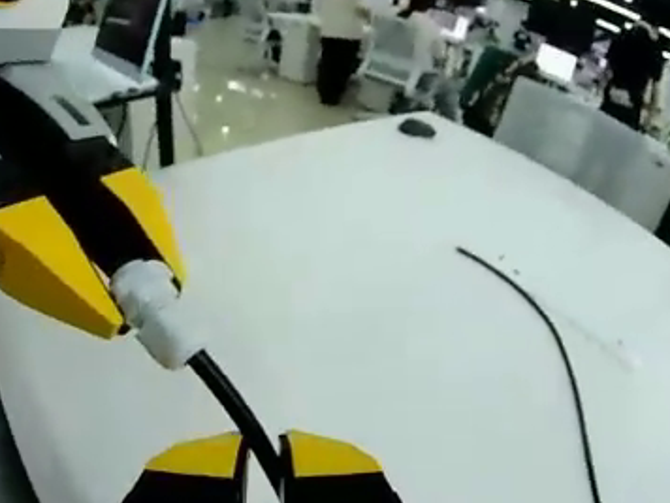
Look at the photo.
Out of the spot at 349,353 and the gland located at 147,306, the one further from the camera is the spot at 349,353.
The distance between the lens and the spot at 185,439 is 26.8 centimetres.
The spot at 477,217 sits 65.7 centimetres from the camera.
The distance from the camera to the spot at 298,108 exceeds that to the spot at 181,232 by 305.4 centimetres.
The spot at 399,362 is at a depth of 37.9 centimetres.
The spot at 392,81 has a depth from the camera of 291.4 centimetres.
